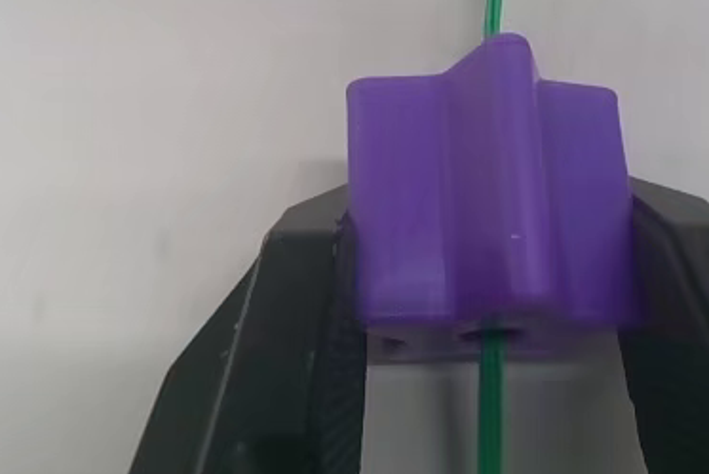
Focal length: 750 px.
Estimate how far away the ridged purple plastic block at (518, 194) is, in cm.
8.6
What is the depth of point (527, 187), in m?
0.077
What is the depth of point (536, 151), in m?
0.080
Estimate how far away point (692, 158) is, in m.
0.110
